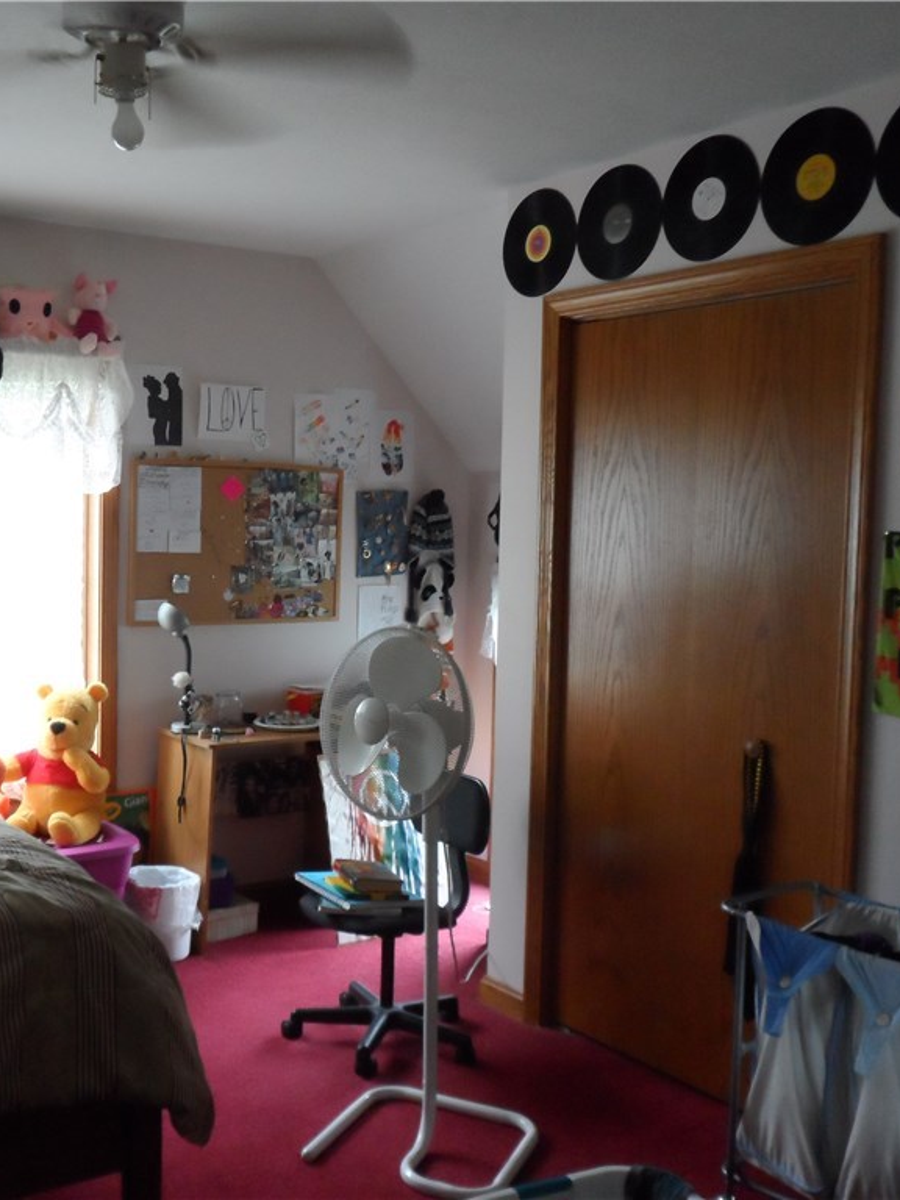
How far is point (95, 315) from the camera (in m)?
4.211
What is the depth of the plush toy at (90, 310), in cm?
428.2
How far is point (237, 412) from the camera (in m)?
4.766
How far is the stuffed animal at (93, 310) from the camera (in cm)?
428.2
